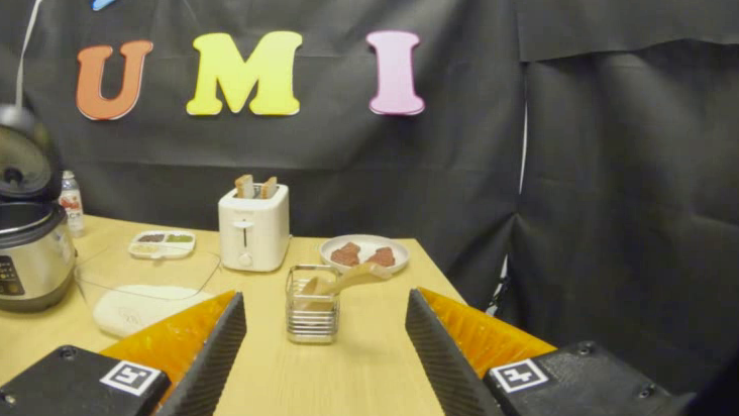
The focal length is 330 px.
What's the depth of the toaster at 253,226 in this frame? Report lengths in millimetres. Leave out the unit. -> 609
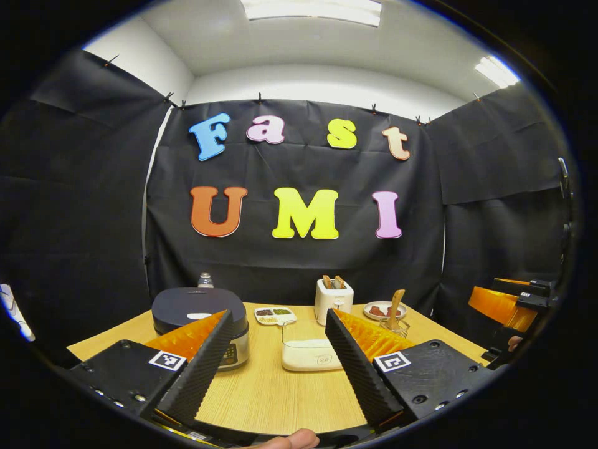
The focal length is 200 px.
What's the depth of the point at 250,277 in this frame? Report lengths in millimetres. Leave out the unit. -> 893
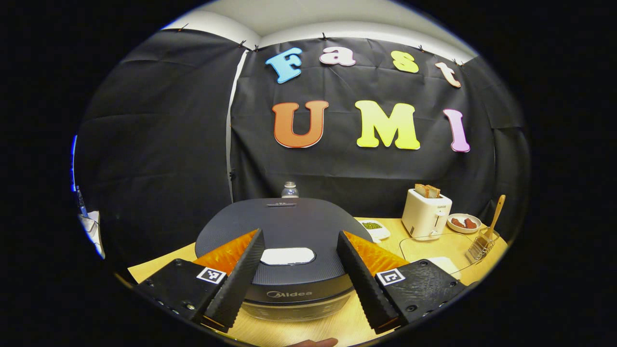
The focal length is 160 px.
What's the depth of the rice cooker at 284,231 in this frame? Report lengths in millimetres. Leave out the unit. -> 172
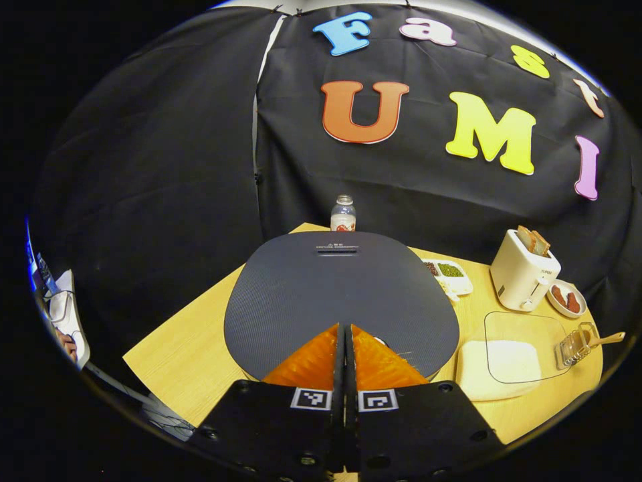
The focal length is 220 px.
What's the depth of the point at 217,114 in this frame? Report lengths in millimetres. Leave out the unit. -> 556
